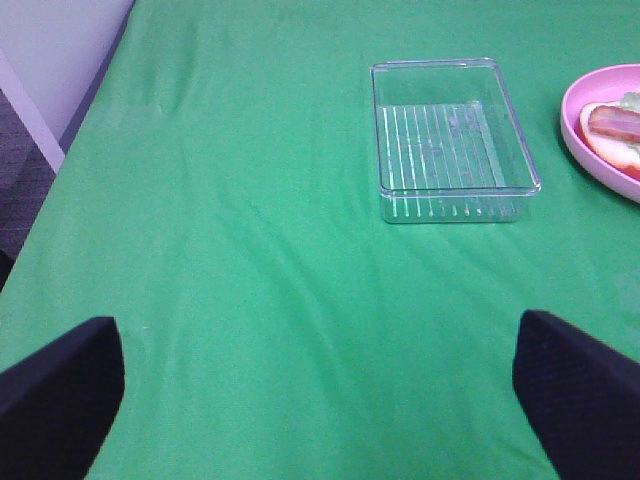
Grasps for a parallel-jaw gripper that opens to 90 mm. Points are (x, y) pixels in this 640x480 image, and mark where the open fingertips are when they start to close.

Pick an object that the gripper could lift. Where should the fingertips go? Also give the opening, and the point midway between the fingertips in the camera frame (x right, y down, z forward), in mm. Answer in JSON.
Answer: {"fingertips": [[479, 133], [528, 132]], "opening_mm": 47, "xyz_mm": [185, -85, 495]}

